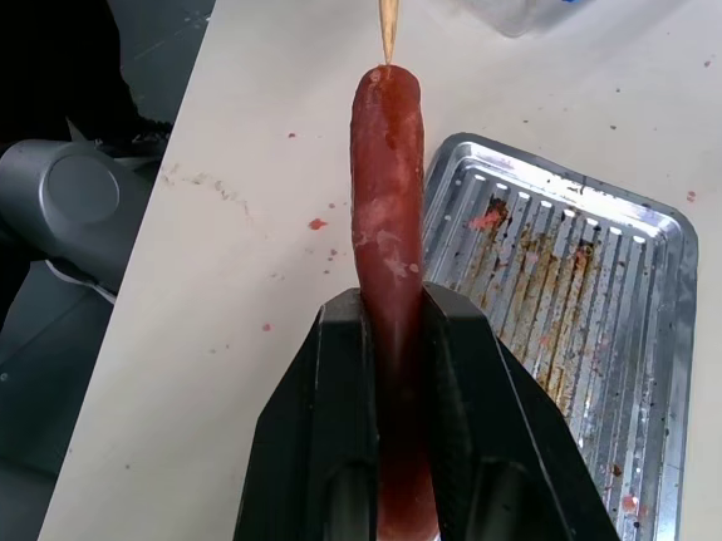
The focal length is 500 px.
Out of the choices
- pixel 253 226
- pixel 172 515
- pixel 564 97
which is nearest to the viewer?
pixel 172 515

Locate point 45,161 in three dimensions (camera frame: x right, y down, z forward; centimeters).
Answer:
(-23.4, -8.1, 36.8)

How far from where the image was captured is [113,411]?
0.194m

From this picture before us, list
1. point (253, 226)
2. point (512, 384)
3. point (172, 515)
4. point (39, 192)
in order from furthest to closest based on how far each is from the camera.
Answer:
point (39, 192)
point (253, 226)
point (172, 515)
point (512, 384)

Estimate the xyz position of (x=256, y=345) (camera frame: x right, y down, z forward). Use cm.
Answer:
(-4.4, 3.2, 21.0)

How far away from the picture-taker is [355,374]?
68mm

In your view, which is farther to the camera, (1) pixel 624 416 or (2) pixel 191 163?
(2) pixel 191 163

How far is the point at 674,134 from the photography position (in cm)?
28.7

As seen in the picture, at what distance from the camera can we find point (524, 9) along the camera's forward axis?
328mm

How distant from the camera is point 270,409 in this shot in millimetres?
68

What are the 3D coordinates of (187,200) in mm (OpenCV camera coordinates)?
(-84, -34, 240)

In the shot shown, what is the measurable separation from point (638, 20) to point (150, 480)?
0.399m

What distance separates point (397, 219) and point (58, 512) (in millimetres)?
173

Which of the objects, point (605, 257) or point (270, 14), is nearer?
point (605, 257)

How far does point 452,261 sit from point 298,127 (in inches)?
4.36

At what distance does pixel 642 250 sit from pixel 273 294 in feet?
0.594

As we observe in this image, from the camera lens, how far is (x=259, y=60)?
0.287 m

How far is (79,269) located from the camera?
1.317 feet

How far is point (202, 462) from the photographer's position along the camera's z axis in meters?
0.189

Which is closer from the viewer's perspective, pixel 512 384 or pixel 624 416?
pixel 512 384

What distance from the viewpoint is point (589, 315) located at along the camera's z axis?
22.7 centimetres

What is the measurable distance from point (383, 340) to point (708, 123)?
0.312 m

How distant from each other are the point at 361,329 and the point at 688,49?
36.8cm
